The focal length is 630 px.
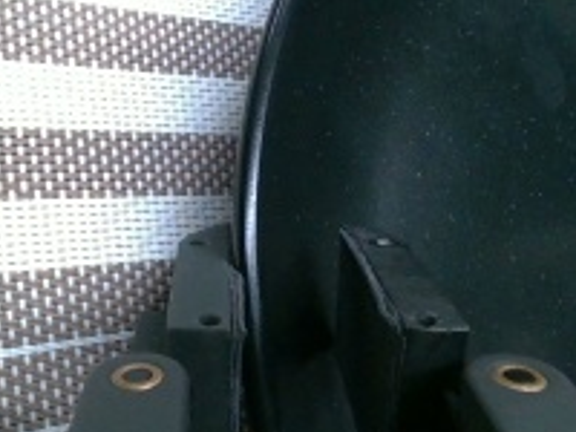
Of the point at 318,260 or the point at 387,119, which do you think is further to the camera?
the point at 387,119

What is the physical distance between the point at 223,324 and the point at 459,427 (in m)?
0.029

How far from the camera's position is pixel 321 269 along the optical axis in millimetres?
105

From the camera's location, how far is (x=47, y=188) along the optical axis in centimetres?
9.8

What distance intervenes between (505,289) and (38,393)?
0.358ft

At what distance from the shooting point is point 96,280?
0.328 ft

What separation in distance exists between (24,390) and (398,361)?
56mm

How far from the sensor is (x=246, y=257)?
0.086 m

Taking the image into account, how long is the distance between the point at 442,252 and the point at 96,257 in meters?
0.073

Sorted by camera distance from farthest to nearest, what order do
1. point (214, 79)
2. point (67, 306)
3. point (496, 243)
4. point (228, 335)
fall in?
1. point (496, 243)
2. point (214, 79)
3. point (67, 306)
4. point (228, 335)

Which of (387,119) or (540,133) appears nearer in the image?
(387,119)

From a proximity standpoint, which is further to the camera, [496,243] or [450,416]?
[496,243]

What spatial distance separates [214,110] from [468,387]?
7.2 centimetres

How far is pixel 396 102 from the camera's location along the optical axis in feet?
0.430

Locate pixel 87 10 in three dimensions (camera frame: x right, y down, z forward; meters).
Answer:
(-0.035, -0.036, 0.107)

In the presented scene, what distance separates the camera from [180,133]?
11.4 cm

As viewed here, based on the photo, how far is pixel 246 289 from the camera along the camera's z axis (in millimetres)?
86

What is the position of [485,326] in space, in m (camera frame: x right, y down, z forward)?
(0.044, 0.025, 0.145)

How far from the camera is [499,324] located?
0.149 metres

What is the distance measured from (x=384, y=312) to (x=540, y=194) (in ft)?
0.349

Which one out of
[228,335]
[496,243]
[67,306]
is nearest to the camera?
[228,335]

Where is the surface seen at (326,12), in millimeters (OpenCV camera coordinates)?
(6, -35, 110)

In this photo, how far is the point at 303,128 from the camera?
10.5 centimetres
